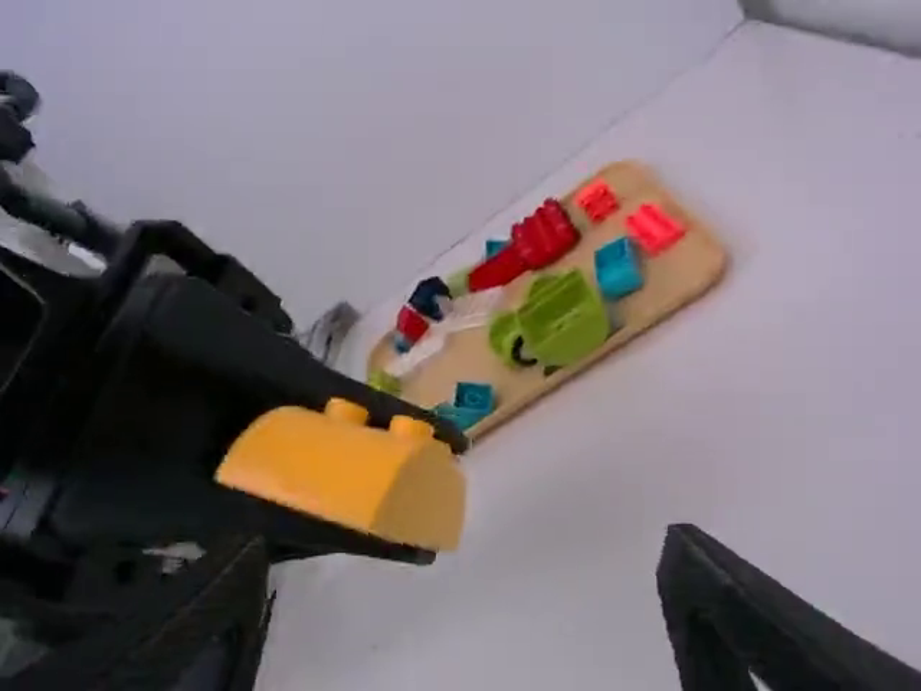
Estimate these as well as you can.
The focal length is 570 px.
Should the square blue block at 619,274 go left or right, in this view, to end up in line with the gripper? left
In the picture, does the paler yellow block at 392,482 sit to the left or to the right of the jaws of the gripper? left
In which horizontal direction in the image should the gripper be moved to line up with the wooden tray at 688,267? right
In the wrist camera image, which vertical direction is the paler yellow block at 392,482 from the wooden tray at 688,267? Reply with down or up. down
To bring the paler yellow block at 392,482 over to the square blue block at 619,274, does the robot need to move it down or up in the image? up
